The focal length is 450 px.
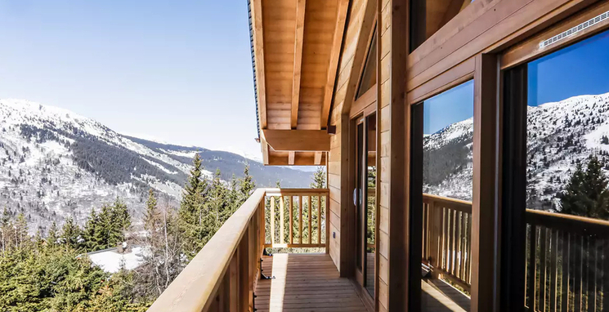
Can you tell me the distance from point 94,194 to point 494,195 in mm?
50787

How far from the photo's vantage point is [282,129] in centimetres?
641

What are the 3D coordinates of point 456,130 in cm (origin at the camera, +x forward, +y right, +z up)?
(217, 74, 12)

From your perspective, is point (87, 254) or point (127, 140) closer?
point (87, 254)

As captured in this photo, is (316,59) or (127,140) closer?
(316,59)

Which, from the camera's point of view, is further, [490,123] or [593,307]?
[490,123]

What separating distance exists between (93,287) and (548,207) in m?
30.4

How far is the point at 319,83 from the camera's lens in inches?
238

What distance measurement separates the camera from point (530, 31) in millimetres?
1520

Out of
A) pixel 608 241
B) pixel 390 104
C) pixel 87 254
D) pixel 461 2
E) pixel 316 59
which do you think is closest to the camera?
pixel 608 241

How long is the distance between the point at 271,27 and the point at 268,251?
3.66 meters

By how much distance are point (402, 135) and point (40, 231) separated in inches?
1395

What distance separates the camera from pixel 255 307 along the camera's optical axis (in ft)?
14.2

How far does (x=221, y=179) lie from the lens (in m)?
34.6

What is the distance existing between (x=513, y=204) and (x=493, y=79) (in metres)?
0.51

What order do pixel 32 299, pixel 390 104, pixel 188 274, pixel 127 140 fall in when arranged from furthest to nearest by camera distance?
pixel 127 140 > pixel 32 299 > pixel 390 104 > pixel 188 274

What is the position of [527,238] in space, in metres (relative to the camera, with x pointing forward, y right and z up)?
(1.54, 0.78, -0.29)

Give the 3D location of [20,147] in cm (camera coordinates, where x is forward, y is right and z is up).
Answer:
(6045, -3738, 105)

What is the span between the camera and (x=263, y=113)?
21.1 ft

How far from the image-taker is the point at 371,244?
429cm

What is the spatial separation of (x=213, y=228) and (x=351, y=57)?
28.4 meters

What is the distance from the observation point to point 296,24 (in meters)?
4.70

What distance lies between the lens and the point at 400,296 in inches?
114
